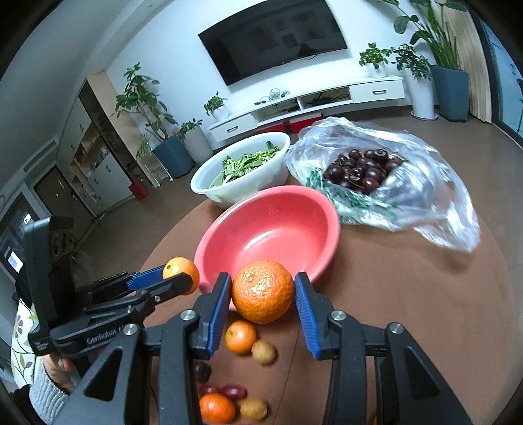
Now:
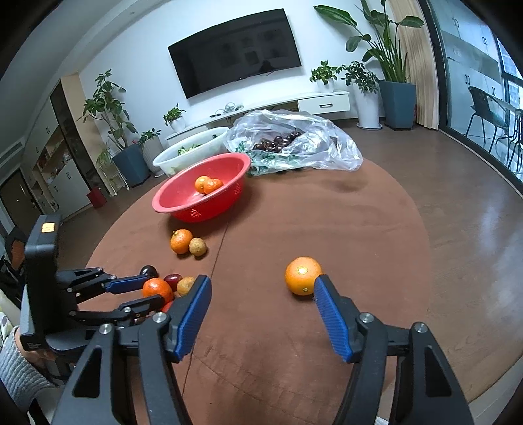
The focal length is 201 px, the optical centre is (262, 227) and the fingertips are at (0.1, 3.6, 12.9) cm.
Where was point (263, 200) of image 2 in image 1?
[352, 275]
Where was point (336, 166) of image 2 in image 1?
[453, 239]
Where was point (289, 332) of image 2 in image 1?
out of view
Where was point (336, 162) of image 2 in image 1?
[455, 235]
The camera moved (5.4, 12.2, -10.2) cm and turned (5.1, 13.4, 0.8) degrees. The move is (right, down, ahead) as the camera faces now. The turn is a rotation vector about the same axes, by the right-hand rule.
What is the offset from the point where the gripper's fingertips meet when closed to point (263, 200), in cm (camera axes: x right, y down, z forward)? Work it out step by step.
In image 1: (352, 275)
Lens distortion: small
Without the rotation = (352, 275) rotated by (-5.1, -13.4, -0.8) degrees = (302, 289)
Disparity in y = 289 - 200 = 89 px
Pixels from centre = 289 - 227 = 62 px
Depth = (focal length * move down - pixels from centre * move ahead) / disparity = (201 * 12.2 - 62 * (-10.2)) / 89 = (2452.2 - (-632.4)) / 89 = 3084.6 / 89 = 34.7 cm
Right of the camera = (x - centre x) * depth / focal length = (263 - 262) * 34.7 / 201 = 0.2 cm
Down from the camera = (y - centre y) * depth / focal length = (200 - 227) * 34.7 / 201 = -4.7 cm
Offset = (right, down, depth) - fingertips = (0.2, -4.7, 34.7) - (0.1, 3.6, 12.9) = (0.1, -8.3, 21.8) cm
Between the fingers? no
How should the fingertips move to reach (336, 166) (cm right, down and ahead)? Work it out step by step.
In image 1: (453, 239)
Lens distortion: too large to triangulate
Depth by eye: about 28.9 cm
Right of the camera: about 11.6 cm
Down from the camera: about -9.6 cm
Offset = (right, down, depth) - fingertips = (11.6, -9.6, 28.9) - (0.1, 3.6, 12.9) = (11.5, -13.2, 16.0) cm
Between the fingers? no
